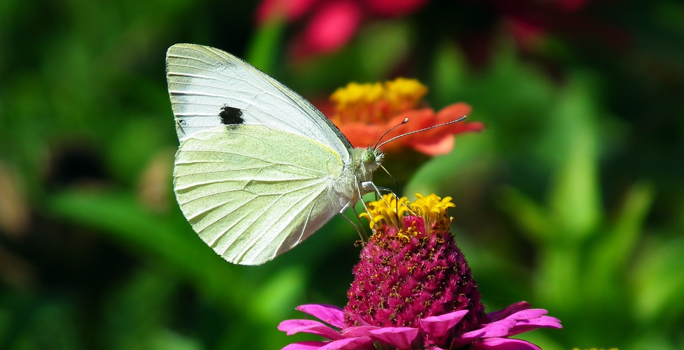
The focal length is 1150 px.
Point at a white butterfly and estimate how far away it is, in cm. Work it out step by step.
Location: (256, 156)
Endpoints: (166, 54), (318, 228)
Apparent span = √((318 − 166)² + (228 − 54)²) = 231 px
Actual span ≈ 3.8 cm
Distance = focal length × actual span ÷ apparent span = 1150 × 3.8 ÷ 231 = 18.9 cm
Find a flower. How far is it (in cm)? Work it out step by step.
Location: (392, 110)
Endpoints: (322, 108), (482, 129)
Apparent span = √((482 − 322)² + (129 − 108)²) = 161 px
Actual span ≈ 2.8 cm
Distance = focal length × actual span ÷ apparent span = 1150 × 2.8 ÷ 161 = 20.0 cm
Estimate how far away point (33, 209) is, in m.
0.257
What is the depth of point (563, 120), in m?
0.265
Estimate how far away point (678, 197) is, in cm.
26.5
